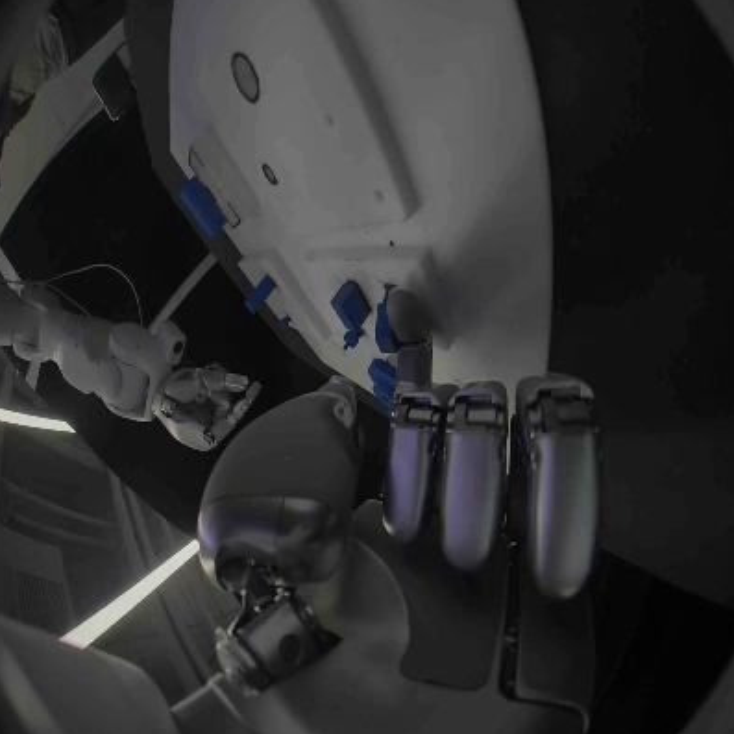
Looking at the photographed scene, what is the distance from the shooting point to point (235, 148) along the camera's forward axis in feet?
0.46

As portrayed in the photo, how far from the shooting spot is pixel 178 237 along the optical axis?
108.6cm

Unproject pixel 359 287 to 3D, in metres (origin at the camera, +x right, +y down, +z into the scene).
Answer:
(-0.005, -0.039, 0.152)

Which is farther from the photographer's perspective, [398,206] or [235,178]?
[235,178]

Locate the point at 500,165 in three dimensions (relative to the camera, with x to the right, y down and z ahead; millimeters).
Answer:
(39, -48, 58)

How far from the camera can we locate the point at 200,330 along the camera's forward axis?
1.25 m

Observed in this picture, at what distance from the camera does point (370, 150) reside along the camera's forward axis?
7.5cm

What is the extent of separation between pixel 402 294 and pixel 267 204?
0.446 ft

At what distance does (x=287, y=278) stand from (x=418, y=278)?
6.94 inches

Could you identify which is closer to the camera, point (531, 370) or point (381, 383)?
point (531, 370)

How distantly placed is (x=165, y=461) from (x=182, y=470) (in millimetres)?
107

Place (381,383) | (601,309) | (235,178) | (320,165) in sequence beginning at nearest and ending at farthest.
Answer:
(601,309) → (320,165) → (235,178) → (381,383)

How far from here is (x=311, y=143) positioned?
0.292 feet

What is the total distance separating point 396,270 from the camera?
11.5 centimetres

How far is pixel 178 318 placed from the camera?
1153 millimetres

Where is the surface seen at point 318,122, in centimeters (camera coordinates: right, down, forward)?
(-1.9, -7.5, 7.8)

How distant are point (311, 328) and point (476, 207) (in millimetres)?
238

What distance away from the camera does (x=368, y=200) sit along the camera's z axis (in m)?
0.09

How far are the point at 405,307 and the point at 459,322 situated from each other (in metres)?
0.03

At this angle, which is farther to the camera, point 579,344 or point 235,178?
point 235,178

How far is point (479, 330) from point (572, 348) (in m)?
0.04

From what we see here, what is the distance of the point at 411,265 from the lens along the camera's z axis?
4.13 inches

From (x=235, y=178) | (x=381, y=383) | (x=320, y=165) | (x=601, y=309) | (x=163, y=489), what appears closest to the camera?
(x=601, y=309)
